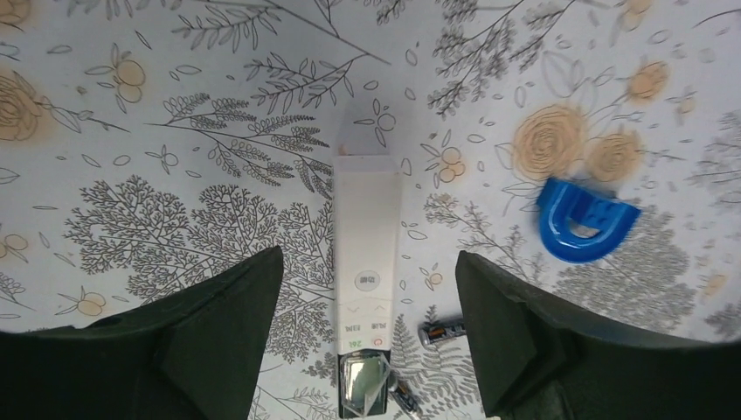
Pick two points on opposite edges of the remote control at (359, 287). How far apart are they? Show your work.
Physical size: about 2.8 cm
Edge pixels: (335, 287), (393, 287)
Size in pixels = 393 - 335 = 58 px
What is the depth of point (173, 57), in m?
0.149
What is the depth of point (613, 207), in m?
0.189
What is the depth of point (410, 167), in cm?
18.4
